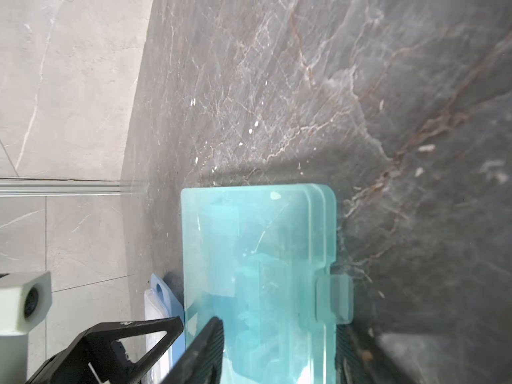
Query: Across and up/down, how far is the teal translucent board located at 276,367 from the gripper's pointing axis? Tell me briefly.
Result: The gripper should go 0.5 centimetres left and 5.3 centimetres down.
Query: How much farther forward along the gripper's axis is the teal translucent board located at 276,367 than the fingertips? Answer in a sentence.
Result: Along where the gripper points, the separation between its tips and the teal translucent board located at 276,367 is 1.4 centimetres.
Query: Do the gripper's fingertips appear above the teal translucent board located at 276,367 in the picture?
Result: Yes.
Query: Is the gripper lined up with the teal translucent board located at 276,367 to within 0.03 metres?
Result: No.
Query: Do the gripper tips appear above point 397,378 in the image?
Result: Yes.
